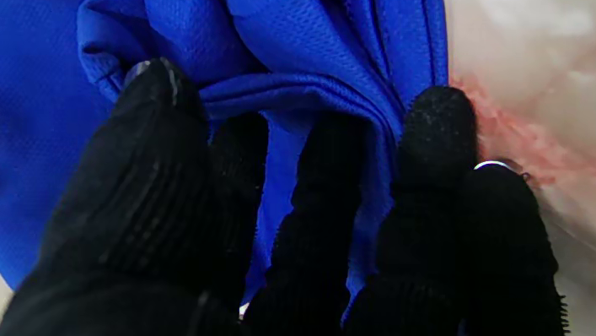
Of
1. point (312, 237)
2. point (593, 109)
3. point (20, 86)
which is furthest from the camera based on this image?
point (20, 86)

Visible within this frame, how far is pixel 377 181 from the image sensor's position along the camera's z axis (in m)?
0.146

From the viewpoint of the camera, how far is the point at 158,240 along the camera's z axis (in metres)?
0.062

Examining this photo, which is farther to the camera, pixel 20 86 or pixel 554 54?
pixel 20 86

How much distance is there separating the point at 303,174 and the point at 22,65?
0.125 metres

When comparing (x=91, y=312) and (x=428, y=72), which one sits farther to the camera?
(x=428, y=72)

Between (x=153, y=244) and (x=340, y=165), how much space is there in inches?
3.23

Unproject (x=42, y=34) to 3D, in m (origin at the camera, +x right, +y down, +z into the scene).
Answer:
(-0.103, -0.054, 0.170)

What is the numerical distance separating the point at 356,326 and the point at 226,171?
5.0cm

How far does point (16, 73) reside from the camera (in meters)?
0.171

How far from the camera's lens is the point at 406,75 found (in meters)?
0.129

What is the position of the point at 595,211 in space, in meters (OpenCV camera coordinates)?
(0.065, 0.009, 0.111)

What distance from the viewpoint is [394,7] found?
120 mm

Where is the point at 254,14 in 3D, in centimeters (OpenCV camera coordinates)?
(-1.3, -4.4, 12.9)

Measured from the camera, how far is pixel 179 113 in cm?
7.5

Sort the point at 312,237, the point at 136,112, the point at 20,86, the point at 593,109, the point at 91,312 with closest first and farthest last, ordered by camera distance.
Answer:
1. the point at 91,312
2. the point at 136,112
3. the point at 593,109
4. the point at 312,237
5. the point at 20,86

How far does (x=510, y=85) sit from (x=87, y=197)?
0.314 feet

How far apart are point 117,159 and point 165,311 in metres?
0.025

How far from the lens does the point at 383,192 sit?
0.145 metres

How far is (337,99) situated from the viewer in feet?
0.447

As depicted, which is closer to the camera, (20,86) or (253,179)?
(253,179)

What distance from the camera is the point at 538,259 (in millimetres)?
109
